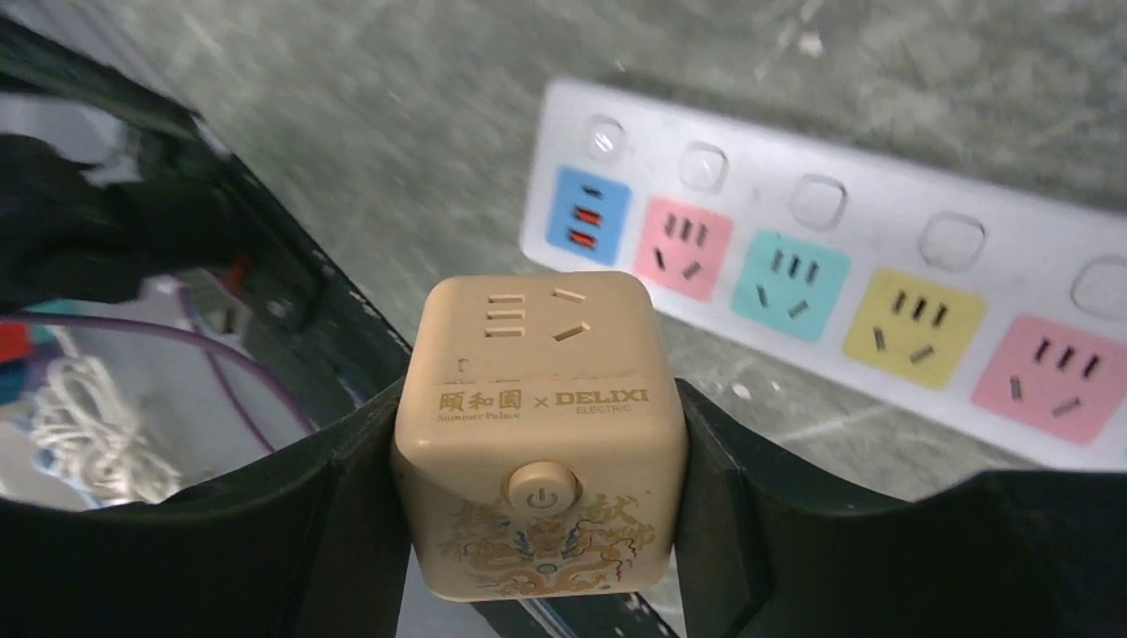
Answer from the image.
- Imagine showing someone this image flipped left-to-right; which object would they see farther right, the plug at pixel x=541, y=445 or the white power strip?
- The plug
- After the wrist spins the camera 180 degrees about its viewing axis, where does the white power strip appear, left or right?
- Left
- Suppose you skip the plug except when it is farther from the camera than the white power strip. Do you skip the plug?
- Yes
